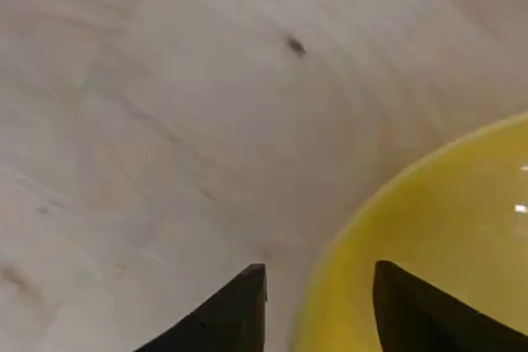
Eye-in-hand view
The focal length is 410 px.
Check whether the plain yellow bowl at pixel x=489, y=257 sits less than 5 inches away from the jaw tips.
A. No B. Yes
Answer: B. Yes
